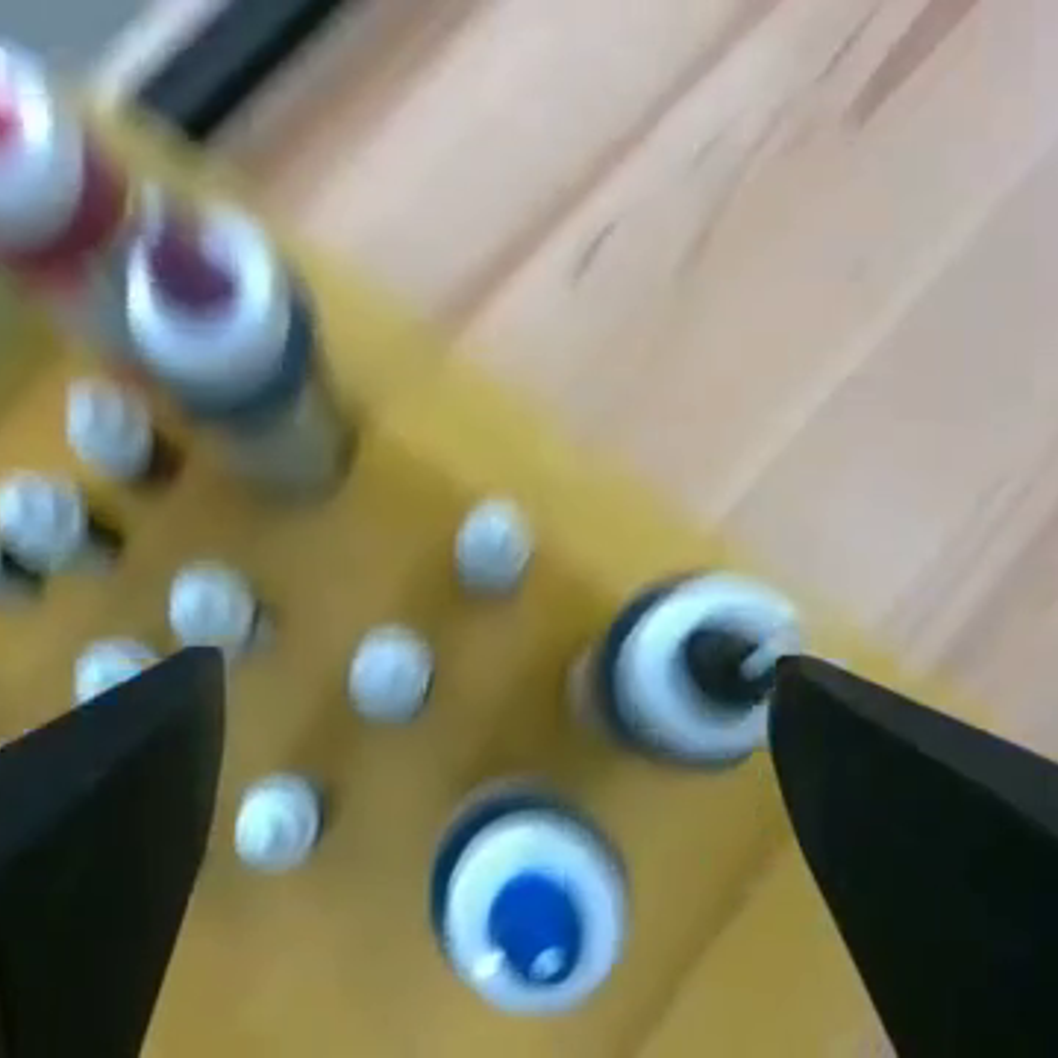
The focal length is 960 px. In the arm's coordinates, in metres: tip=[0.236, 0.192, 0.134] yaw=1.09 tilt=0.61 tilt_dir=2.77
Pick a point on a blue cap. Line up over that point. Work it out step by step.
Blue cap: at (530, 900)
Where the gripper would land: (514, 752)
Error right in the image ≈ 0.001 m
Error up in the image ≈ -0.026 m
Image right, in the arm's axes = (cos(yaw), sin(yaw)) = (cos(1.09), sin(1.09)) = (0.462, 0.887)
Image up, in the arm's axes = (-sin(yaw), cos(yaw)) = (-0.887, 0.462)
Move = error right · image right + error up · image up = 0.001 · (0.462, 0.887) + (-0.026) · (-0.887, 0.462) = (0.024, -0.011) m
New position = tip + move = (0.236, 0.192) + (0.024, -0.011) = (0.260, 0.181) m
Distance to move = √(0.024² + (-0.011)²) = 0.026 m
Lined up before moving (within 0.02 m)? 0.026 ≥ 0.02, so no
